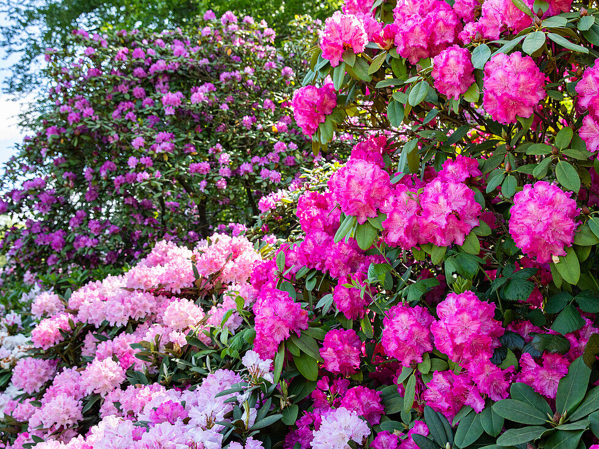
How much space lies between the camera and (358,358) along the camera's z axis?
143cm

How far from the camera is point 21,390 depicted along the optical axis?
238 cm

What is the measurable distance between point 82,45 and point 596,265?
4.84 meters

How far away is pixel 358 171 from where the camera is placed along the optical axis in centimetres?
130

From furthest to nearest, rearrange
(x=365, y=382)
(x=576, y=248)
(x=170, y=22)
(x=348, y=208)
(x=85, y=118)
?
(x=170, y=22)
(x=85, y=118)
(x=365, y=382)
(x=348, y=208)
(x=576, y=248)

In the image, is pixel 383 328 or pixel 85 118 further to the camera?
pixel 85 118

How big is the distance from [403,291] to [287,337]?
0.40 metres

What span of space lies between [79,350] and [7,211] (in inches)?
108

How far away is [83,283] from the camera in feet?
12.4

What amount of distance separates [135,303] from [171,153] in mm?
1975

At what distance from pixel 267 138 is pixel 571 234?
134 inches

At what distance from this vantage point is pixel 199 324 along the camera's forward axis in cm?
195

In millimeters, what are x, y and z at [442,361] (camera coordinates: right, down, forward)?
(400, 384, 1226)

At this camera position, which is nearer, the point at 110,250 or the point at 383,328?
the point at 383,328

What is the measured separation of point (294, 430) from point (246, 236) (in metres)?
1.62

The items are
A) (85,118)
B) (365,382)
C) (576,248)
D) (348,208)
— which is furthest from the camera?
(85,118)

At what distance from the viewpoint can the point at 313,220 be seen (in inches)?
69.4

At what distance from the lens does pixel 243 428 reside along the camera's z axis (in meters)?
1.35

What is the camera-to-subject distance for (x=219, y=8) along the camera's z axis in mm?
8112

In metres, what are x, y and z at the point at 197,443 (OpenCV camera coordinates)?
(-0.29, 0.63, 1.26)

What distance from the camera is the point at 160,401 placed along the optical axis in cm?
154

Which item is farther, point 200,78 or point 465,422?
point 200,78

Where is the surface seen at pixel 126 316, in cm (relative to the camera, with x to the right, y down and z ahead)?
(-87, 46, 220)
